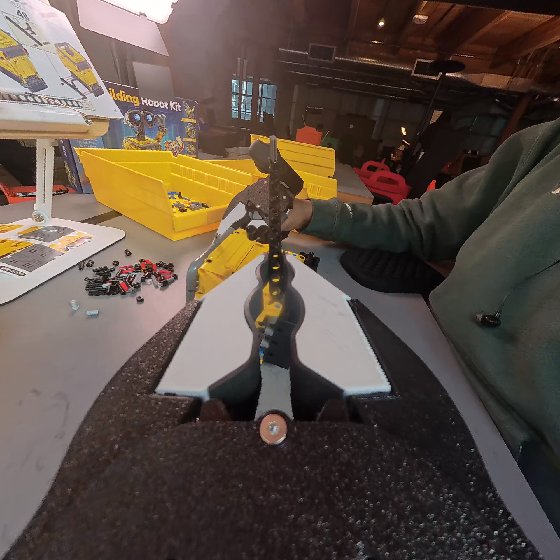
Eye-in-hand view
viewer distance to point (303, 66) ... 181.0 in
straight-line distance point (515, 246) to point (57, 17) ... 24.6 in
straight-line distance point (471, 178) to point (364, 102) ... 237.5 in
camera depth of point (57, 17) ... 12.3 in
dist point (219, 54) to point (303, 66) ... 68.3 in
